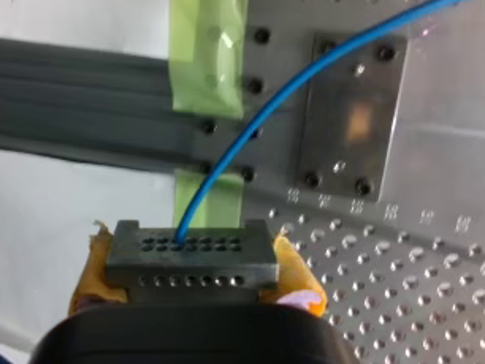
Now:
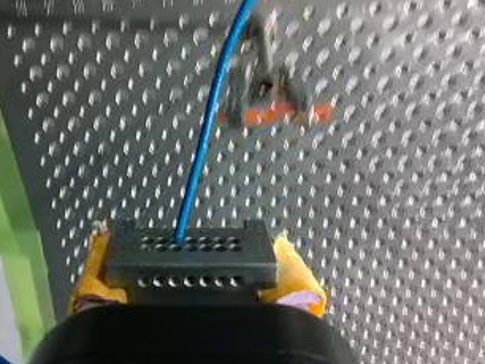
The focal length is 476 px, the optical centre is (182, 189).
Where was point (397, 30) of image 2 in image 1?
out of view
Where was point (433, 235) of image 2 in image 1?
out of view
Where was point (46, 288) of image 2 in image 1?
out of view
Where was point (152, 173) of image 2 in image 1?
out of view
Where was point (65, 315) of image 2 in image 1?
out of view
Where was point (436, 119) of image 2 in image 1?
out of view
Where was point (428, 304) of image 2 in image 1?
out of view
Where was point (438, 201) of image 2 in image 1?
out of view
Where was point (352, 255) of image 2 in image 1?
out of view
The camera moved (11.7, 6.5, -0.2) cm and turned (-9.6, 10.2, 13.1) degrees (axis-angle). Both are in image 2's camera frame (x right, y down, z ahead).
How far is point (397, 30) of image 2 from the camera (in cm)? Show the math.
Match in image 1: out of view, so can't triangulate
Depth ≈ 30.1 cm
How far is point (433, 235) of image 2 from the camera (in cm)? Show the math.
Match in image 1: out of view, so can't triangulate
Depth ≈ 37.0 cm
